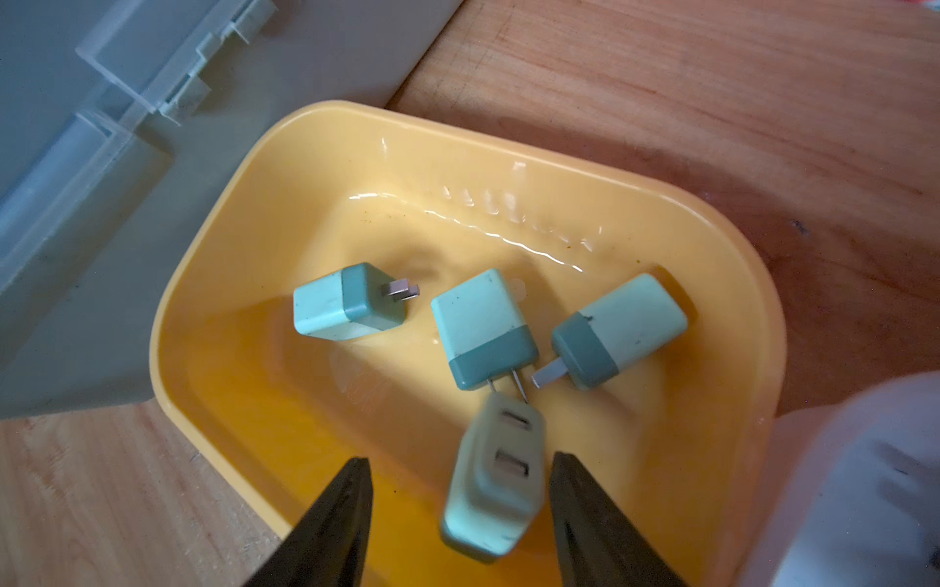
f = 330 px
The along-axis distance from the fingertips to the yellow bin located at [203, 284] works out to 9.7 cm.
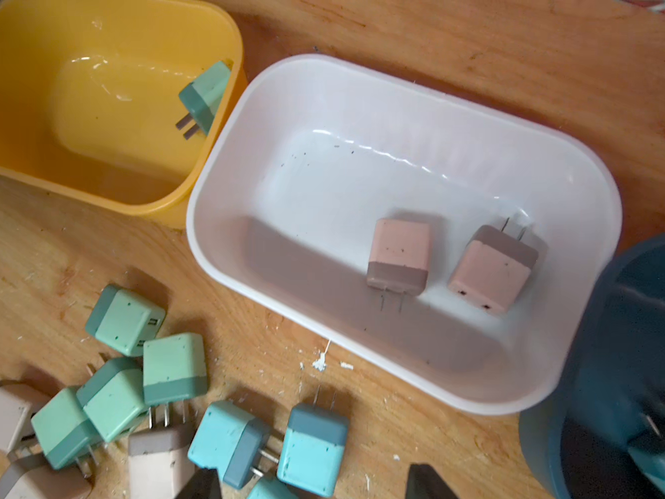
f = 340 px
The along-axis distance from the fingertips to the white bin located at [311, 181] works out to 23.3 cm.
